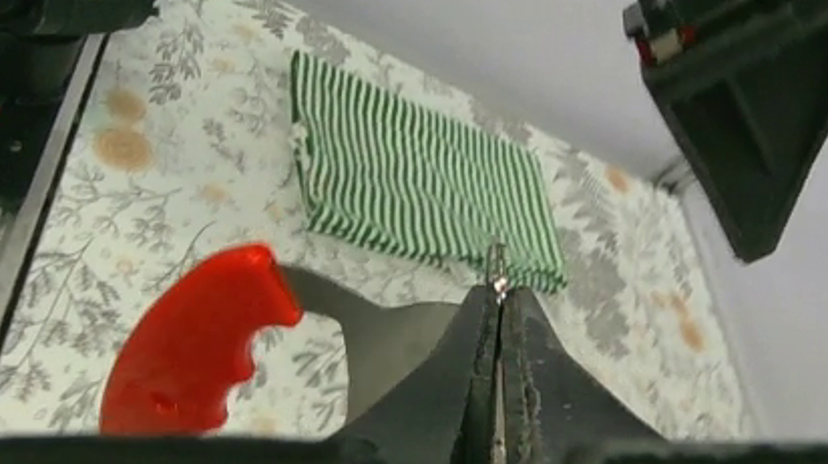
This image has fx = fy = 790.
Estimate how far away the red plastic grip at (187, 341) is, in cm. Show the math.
Actual size ≈ 2.5 cm
Edge pixels: (147, 312), (242, 382)
Size in the image = √((242 − 147)² + (382 − 312)²) = 118 px
Depth = focal length × actual size / size in the image = 790 × 2.5 / 118 = 16.7 cm
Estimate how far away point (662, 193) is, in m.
1.037
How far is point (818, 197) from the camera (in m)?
0.914
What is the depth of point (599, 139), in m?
1.045
